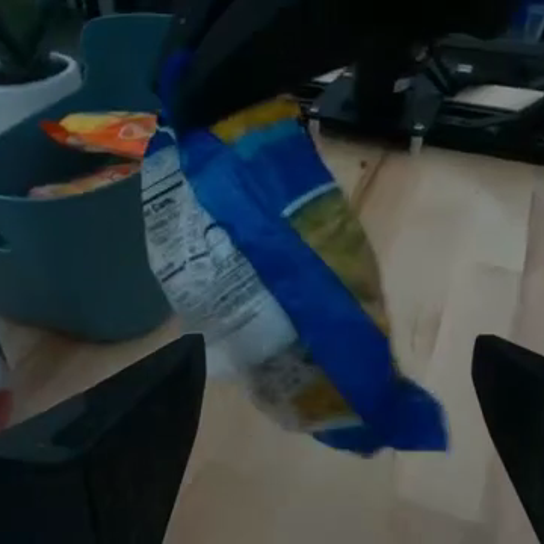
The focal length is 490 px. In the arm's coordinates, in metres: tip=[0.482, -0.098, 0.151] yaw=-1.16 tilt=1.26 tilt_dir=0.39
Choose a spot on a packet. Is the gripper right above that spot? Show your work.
Packet: pixel (269, 287)
Spot straight below the gripper: (349, 361)
Gap right in the image ≈ -0.018 m
Gap up in the image ≈ 0.001 m
Image right, in the arm's axes = (cos(yaw), sin(yaw)) = (cos(-1.16), sin(-1.16)) = (0.399, -0.917)
Image up, in the arm's axes = (-sin(yaw), cos(yaw)) = (0.917, 0.399)
Move = gap right × image right + gap up × image up = -0.018 × (0.399, -0.917) + 0.001 × (0.917, 0.399) = (-0.006, 0.017) m
New position = tip + move = (0.482, -0.098) + (-0.006, 0.017) = (0.476, -0.081) m
Length of the move = √((-0.006)² + 0.017²) = 0.018 m
Lined up (within 0.02 m)? 0.018 < 0.02, so yes
